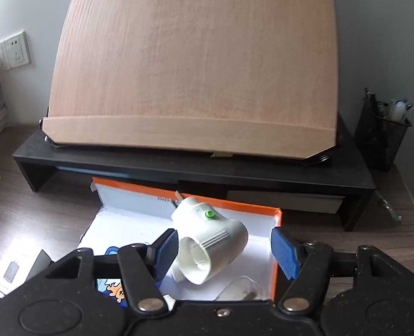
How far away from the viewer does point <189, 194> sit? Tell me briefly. Around 10.4 inches.
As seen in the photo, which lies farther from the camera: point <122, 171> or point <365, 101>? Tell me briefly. Point <365, 101> is further.
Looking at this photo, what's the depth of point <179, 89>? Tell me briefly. The depth is 10.8 inches.
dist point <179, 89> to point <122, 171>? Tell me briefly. Straight line: 4.4 inches.
